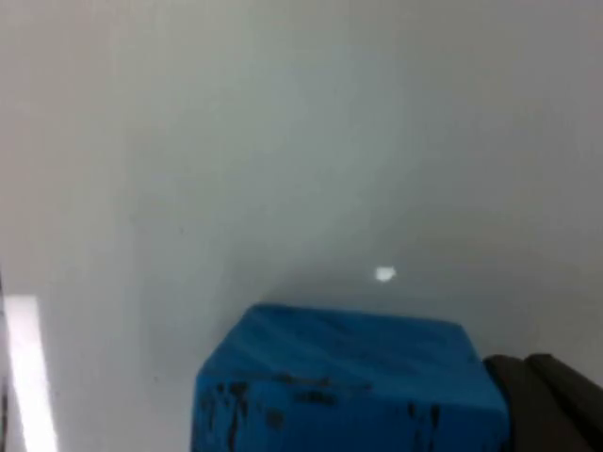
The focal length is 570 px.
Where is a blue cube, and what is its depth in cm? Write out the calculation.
Position in the image: (349, 381)
Endpoints: (197, 378), (490, 378)
Span in the image = 490 - 197 = 293 px
Physical span ≈ 5.3 cm
Depth = focal length · physical span / span in the image = 570 · 5.3 / 293 = 10.3 cm
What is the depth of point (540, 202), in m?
0.131
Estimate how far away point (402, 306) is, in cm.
13.8
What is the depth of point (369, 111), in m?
0.134
